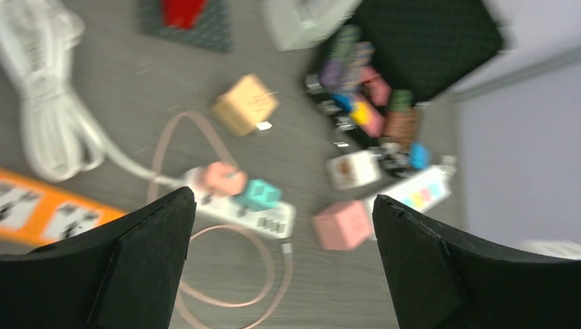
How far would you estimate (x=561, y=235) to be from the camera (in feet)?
2.279

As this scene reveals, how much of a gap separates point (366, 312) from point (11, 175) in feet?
1.719

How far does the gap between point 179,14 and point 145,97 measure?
0.115 m

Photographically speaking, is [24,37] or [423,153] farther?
[423,153]

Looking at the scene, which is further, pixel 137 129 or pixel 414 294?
pixel 137 129

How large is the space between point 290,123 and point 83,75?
0.289m

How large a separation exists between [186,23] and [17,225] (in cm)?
29.3

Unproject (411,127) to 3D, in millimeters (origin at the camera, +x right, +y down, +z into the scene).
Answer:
(269, -85, 657)

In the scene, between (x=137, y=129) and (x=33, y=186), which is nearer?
(x=33, y=186)

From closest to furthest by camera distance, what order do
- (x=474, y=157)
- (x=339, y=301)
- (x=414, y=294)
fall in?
1. (x=414, y=294)
2. (x=339, y=301)
3. (x=474, y=157)

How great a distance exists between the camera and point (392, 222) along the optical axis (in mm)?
122

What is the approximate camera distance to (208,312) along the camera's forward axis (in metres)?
0.360

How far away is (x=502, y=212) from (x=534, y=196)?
3.29 inches

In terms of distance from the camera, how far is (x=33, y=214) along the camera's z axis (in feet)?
0.845

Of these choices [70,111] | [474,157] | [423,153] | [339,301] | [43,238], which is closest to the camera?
[43,238]

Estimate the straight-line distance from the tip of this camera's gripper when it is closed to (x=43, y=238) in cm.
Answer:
24.5

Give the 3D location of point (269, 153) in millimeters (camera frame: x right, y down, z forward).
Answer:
(-33, -19, 462)

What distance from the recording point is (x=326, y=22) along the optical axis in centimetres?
48.7

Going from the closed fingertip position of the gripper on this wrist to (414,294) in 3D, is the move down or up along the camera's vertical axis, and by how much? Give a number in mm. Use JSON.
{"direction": "down", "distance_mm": 27}

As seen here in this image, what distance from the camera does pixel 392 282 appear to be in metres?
0.122

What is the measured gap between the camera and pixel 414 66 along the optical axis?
66.4cm

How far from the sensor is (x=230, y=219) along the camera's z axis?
0.369 metres

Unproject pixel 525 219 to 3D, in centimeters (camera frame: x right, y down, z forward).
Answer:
(60.8, 14.1, 75.7)

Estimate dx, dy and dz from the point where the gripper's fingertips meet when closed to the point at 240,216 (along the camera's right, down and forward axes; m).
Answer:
(-0.061, 0.046, 0.228)

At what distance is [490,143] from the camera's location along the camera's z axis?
0.879 m

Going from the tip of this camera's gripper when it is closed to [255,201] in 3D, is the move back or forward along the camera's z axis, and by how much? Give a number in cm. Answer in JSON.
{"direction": "forward", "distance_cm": 19.6}

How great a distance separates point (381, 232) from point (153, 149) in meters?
0.309
